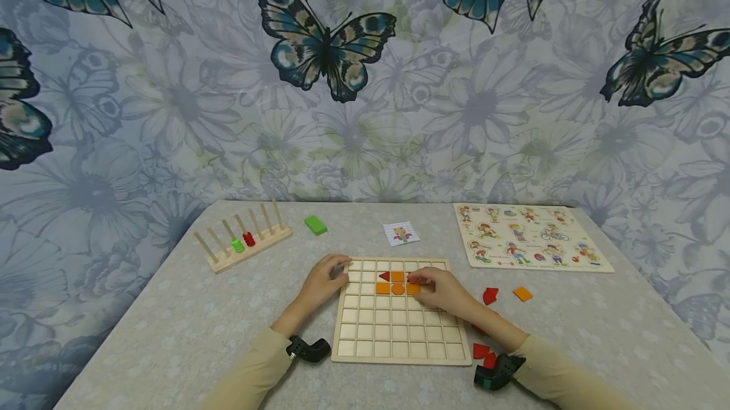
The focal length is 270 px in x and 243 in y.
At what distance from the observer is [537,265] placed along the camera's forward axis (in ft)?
1.870

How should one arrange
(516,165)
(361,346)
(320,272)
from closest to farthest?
(361,346), (320,272), (516,165)

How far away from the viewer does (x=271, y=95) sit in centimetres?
53.7

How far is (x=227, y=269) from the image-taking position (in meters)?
0.566

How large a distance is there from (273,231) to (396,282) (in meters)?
0.307

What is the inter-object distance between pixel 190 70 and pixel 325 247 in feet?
1.503

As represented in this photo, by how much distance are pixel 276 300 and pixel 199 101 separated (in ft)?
1.504

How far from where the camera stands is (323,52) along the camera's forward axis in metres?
0.488

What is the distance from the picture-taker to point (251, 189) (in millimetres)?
719

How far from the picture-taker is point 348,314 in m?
0.488

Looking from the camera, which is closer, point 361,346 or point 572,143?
point 361,346

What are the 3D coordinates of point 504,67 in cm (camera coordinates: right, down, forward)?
(24.0, -27.7, 50.2)

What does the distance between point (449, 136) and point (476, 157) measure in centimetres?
9.9

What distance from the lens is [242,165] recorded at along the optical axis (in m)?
0.656

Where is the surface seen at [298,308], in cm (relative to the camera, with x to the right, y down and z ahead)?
(-12.4, 19.4, 45.4)

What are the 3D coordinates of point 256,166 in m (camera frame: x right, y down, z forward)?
(-0.280, -0.098, 0.659)

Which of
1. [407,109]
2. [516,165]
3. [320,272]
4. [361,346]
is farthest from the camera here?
[516,165]

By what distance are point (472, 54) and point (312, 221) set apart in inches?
19.68

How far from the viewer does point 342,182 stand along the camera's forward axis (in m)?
0.720

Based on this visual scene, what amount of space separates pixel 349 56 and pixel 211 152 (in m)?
0.396

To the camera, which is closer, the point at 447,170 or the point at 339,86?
the point at 339,86

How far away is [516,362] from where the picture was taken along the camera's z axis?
38.6 cm
